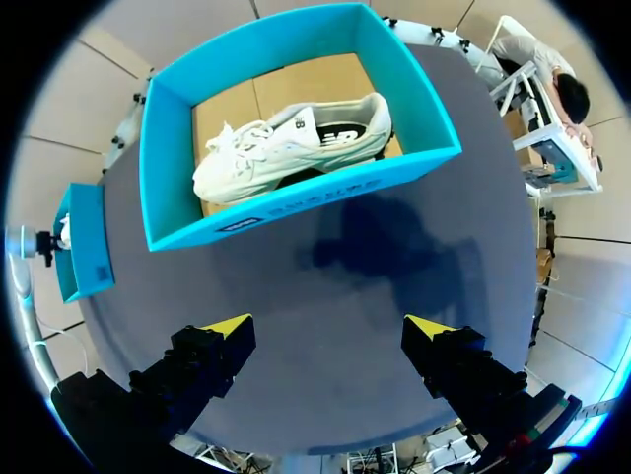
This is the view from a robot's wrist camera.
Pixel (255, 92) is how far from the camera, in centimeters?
Approximately 29.7 centimeters
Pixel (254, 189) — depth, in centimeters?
Approximately 25.4 centimeters
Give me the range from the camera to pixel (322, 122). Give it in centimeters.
Approximately 25.5 centimeters
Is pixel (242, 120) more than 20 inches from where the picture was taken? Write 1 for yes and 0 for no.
0
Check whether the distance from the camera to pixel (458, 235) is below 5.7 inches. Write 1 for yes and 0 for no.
0
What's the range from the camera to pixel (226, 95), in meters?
Approximately 0.296 meters
